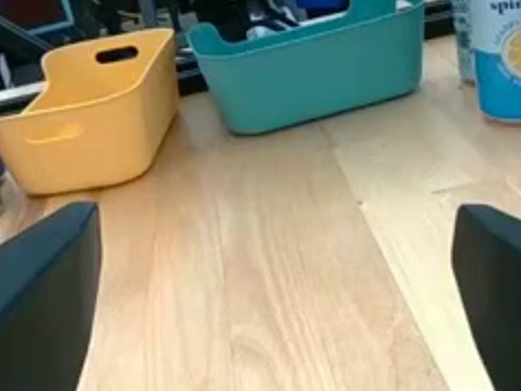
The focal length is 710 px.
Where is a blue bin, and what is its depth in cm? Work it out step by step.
Position in the image: (291, 77)
Endpoints: (210, 84), (422, 28)
Apparent span = sqrt((422 - 210)^2 + (84 - 28)^2) = 219 px
Physical span: about 18.5 cm
Distance = focal length * physical span / apparent span = 710 * 18.5 / 219 = 60.0 cm
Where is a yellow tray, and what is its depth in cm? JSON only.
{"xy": [82, 143], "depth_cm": 56.4}
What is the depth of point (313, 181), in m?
0.519
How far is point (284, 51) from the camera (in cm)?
58.6
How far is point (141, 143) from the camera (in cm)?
58.2
